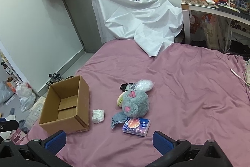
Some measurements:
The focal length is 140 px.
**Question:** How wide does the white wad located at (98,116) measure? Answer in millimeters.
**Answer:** 44

